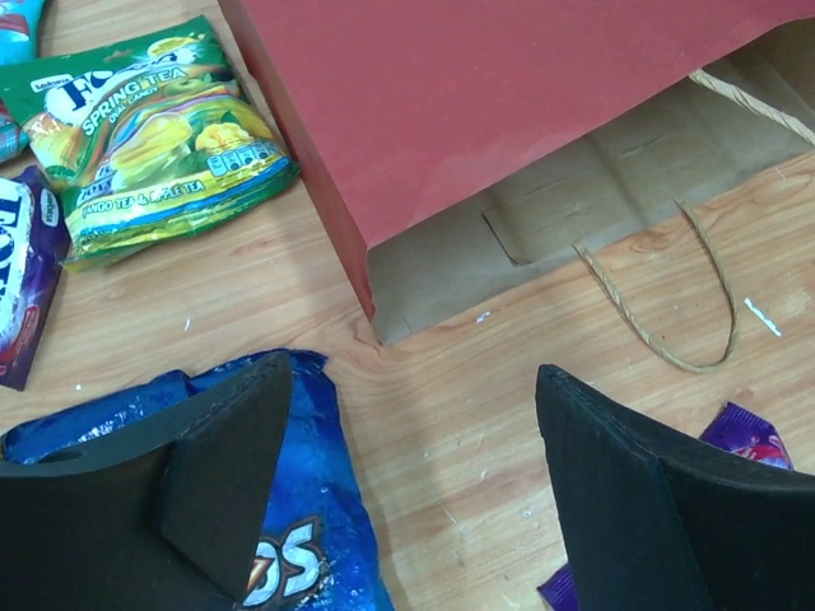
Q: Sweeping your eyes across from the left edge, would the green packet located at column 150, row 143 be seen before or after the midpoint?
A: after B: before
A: B
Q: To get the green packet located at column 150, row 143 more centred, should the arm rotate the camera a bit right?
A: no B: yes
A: A
